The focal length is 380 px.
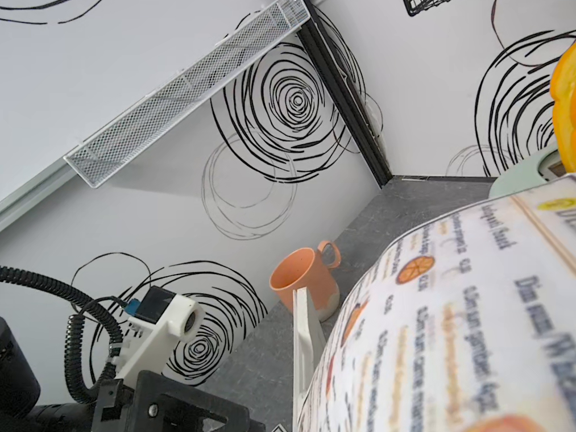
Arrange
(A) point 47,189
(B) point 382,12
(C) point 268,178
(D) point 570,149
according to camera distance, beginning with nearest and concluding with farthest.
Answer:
(D) point 570,149 < (A) point 47,189 < (B) point 382,12 < (C) point 268,178

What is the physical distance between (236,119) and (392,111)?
1.033ft

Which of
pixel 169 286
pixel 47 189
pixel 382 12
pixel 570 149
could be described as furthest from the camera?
pixel 169 286

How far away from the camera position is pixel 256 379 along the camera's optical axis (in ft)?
2.01

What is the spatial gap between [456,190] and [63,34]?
2.171ft

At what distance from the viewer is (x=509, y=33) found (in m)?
0.51

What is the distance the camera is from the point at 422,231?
0.14 metres

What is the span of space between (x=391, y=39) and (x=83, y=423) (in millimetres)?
677

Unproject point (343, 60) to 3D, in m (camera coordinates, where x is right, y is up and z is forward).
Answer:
(0.122, 0.300, 0.816)

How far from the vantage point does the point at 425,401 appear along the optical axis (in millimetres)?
74

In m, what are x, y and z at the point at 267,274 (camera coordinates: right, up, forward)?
(-0.037, -0.117, 0.812)

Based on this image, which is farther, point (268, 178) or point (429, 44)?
point (268, 178)

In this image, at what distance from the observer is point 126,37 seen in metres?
0.68

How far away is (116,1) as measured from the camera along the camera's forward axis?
0.67 metres

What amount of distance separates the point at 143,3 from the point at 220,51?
0.13m

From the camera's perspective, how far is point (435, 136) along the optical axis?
2.400 ft

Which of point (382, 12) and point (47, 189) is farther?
point (382, 12)

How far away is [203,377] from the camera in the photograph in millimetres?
773

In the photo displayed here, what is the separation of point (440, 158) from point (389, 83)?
0.17 metres

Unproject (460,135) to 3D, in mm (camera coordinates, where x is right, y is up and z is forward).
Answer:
(322, 139, 679)

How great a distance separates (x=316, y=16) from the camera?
792 millimetres

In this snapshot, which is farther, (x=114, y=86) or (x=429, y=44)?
(x=114, y=86)

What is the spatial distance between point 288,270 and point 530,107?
0.45 meters
